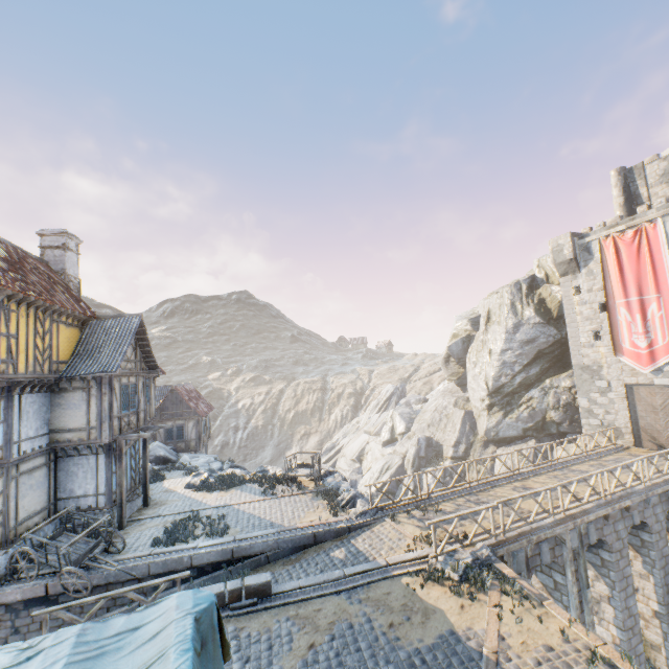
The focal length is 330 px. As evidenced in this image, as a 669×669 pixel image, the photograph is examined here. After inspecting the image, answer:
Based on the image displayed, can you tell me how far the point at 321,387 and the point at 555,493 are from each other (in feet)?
191

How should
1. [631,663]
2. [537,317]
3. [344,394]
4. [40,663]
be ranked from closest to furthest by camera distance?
1. [40,663]
2. [631,663]
3. [537,317]
4. [344,394]

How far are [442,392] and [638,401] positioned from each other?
873 inches

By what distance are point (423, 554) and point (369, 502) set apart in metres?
4.83

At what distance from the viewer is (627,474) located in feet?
54.9

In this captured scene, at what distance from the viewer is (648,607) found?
15.2 metres

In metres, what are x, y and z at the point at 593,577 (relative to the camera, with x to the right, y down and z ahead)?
(11.25, 10.57, 14.55)

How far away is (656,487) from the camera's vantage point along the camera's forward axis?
50.2 feet

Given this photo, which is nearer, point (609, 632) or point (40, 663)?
point (40, 663)

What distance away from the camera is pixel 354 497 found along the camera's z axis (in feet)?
52.4

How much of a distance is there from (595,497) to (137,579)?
711 inches

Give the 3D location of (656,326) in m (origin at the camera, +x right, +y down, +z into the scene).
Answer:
(18.98, -0.46, 19.69)

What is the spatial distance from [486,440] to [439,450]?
534 centimetres

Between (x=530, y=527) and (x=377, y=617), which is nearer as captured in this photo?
(x=377, y=617)

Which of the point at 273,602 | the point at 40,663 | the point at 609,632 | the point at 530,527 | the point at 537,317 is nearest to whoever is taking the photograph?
the point at 40,663

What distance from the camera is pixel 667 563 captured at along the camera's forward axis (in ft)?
49.8

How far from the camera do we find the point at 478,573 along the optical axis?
9734 mm

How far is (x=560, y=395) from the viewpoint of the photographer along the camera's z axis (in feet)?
86.2

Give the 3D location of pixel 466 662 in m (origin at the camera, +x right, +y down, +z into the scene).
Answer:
(2.83, 7.01, 7.16)

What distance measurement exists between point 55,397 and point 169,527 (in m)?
7.59

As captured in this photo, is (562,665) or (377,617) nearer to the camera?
(562,665)

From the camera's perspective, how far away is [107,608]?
11.8 metres

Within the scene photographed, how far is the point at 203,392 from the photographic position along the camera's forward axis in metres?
71.5
